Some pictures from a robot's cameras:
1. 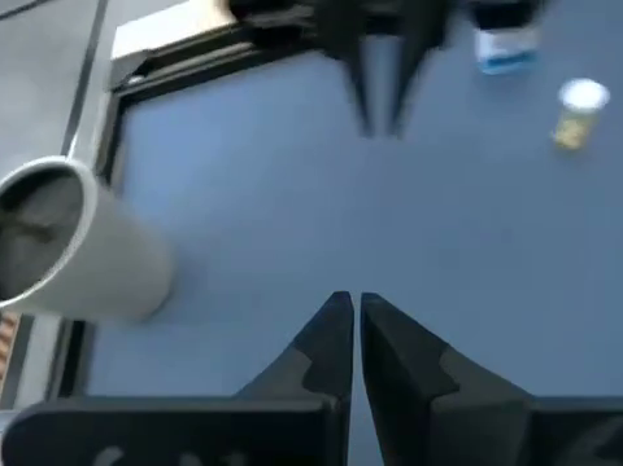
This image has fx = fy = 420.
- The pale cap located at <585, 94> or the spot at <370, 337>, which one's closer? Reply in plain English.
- Comparing the spot at <370, 337> with the pale cap located at <585, 94>, the nearer to the camera is the spot at <370, 337>.
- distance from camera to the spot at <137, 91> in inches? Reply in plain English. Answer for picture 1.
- The spot at <137, 91> lies at roughly 22.3 inches from the camera.
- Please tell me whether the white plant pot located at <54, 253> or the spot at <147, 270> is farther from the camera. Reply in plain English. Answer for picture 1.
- Of the pair the white plant pot located at <54, 253> and the spot at <147, 270>, the one farther out is the spot at <147, 270>.
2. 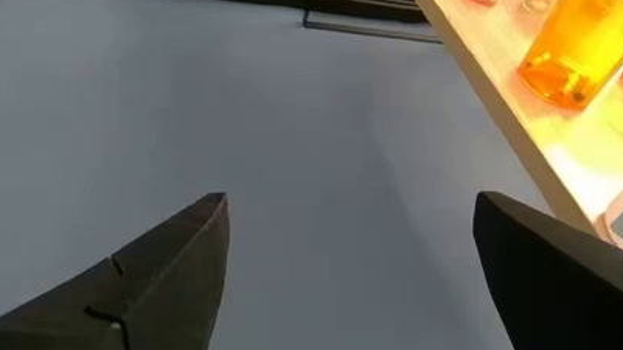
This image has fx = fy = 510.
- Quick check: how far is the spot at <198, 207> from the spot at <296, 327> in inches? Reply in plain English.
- The direct distance between the spot at <198, 207> and the spot at <296, 327> works out to 8.0 inches.
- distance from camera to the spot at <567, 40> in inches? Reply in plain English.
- The spot at <567, 40> has a depth from the camera of 8.8 inches.
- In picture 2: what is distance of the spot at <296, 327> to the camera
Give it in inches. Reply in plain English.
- The spot at <296, 327> has a depth from the camera of 11.2 inches.
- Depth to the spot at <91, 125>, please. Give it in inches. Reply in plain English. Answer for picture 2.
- The spot at <91, 125> has a depth from the camera of 13.6 inches.
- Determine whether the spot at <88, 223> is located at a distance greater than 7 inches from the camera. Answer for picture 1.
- yes
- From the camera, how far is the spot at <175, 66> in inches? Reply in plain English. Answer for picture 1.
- From where the picture was taken, the spot at <175, 66> is about 22.3 inches away.
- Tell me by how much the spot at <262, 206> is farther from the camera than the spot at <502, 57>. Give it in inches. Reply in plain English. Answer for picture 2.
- From the camera, the spot at <262, 206> is more distant than the spot at <502, 57> by 3.2 inches.
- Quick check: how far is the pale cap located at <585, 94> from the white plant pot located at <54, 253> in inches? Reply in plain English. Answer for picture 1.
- The direct distance between the pale cap located at <585, 94> and the white plant pot located at <54, 253> works out to 16.9 inches.
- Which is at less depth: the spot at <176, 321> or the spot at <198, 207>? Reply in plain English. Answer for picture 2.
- Comparing the spot at <176, 321> and the spot at <198, 207>, the smaller distance from the camera belongs to the spot at <176, 321>.
